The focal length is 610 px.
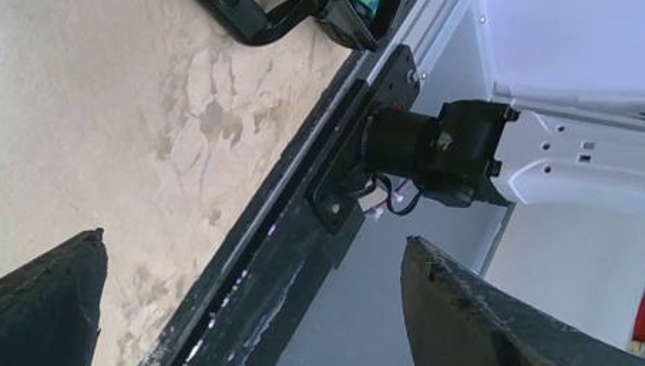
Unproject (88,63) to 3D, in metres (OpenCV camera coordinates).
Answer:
(-0.130, -0.066, 0.328)

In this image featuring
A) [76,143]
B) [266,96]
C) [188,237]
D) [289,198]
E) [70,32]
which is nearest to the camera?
[70,32]

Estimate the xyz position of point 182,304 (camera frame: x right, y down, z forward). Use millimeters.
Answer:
(-102, 88, 447)

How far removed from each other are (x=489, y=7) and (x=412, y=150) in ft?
1.115

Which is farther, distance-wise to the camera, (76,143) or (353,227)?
(353,227)

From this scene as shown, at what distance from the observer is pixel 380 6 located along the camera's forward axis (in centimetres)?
50.0

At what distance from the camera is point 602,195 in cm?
44.9

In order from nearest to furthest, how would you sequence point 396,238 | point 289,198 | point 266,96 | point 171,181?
point 171,181 → point 266,96 → point 289,198 → point 396,238

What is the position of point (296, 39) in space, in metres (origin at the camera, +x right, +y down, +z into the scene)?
(-0.021, -0.115, 0.482)

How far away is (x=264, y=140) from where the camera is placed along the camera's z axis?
47.9 cm

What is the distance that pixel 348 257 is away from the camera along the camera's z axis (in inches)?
24.96

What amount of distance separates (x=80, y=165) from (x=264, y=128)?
16.7 cm

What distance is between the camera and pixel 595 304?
2729 mm

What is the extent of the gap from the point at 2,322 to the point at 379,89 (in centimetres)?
52.5

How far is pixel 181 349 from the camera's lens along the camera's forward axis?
45.9 cm

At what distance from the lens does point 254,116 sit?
1.516 feet

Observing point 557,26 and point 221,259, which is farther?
point 557,26

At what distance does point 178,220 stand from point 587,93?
25.24 inches

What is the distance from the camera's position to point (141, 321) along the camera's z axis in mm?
416

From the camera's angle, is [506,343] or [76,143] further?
[76,143]

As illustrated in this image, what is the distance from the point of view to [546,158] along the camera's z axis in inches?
18.53

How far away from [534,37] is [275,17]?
497mm

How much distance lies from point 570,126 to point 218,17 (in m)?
0.275
